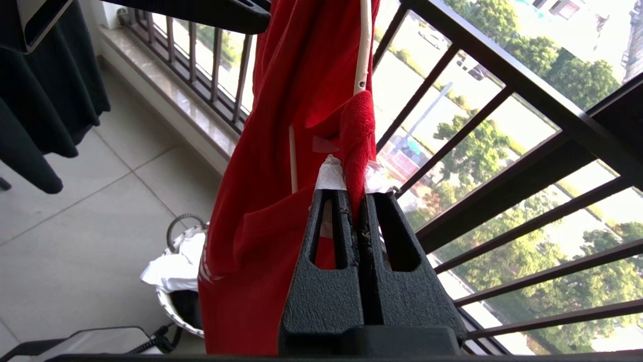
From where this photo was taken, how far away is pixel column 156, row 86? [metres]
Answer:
1.352 metres
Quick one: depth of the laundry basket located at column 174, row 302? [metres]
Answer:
0.900 metres
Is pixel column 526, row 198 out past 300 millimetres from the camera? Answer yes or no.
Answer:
yes
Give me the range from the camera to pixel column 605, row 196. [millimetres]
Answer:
540 millimetres
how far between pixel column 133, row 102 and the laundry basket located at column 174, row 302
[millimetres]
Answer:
1062 millimetres
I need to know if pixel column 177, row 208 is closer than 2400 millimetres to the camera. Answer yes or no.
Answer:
yes
